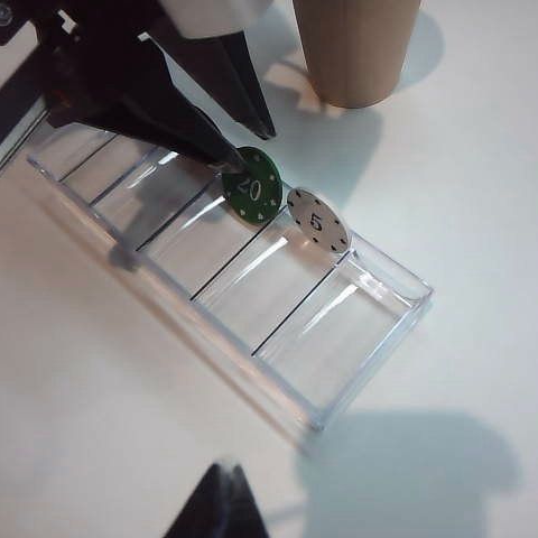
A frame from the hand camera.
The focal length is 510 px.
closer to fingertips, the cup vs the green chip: The green chip
